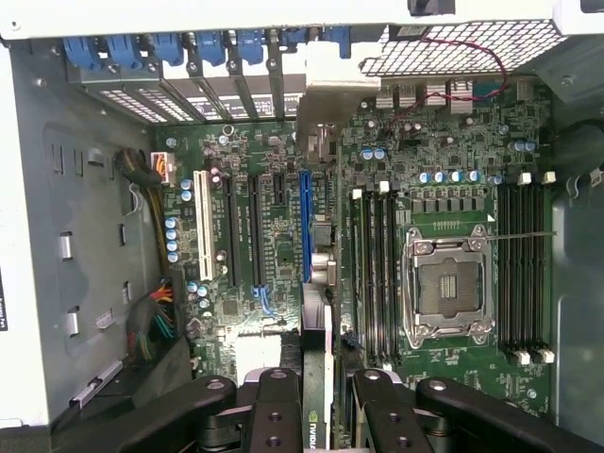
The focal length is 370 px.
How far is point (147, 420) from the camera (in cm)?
8.5
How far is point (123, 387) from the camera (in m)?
0.20
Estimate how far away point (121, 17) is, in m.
0.15
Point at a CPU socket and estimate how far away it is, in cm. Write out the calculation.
Location: (447, 271)
Edge pixels: (445, 237), (449, 336)
Size in pixels = √((449 − 445)² + (336 − 237)²) = 99 px
Actual size ≈ 8.4 cm
Distance = focal length × actual size / size in pixels = 370 × 8.4 / 99 = 31.4 cm
